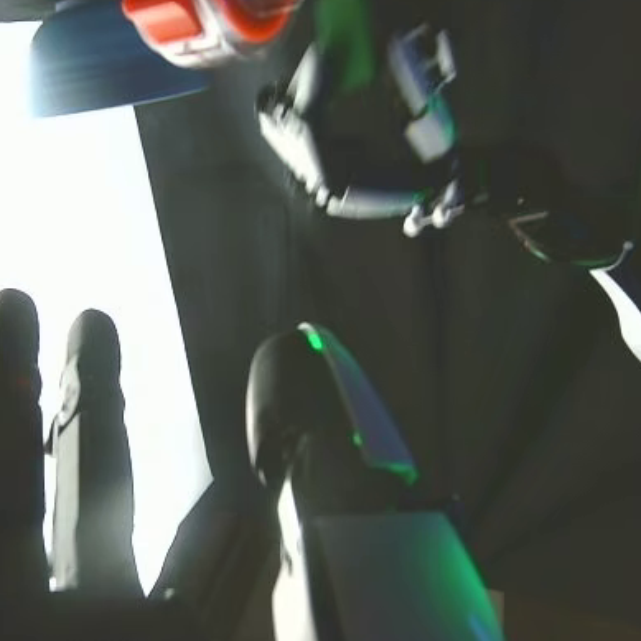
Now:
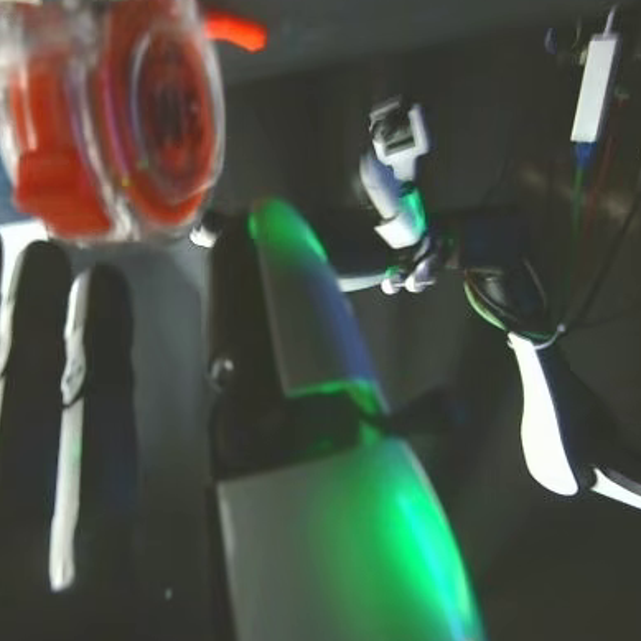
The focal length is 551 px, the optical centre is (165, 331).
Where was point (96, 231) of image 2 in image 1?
[189, 36]
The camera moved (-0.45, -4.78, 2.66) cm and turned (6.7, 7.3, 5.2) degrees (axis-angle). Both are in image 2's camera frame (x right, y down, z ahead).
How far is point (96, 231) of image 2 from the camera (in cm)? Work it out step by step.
Same point in image 1: (189, 36)
Lens distortion: small
Without the rotation = (189, 36) rotated by (-6.7, -7.3, -5.2) degrees = (96, 115)
Parallax in y = 115 - 231 = -116 px
Pixels from centre = 115 - 331 = -216 px
Depth = (focal length × move down - pixels from centre × move ahead) / parallax = (551 × (-4.78) - (-216) × 2.66) / (-116) = (-2633.78 - (-574.56)) / (-116) = -2059.22 / (-116) = 17.8 cm
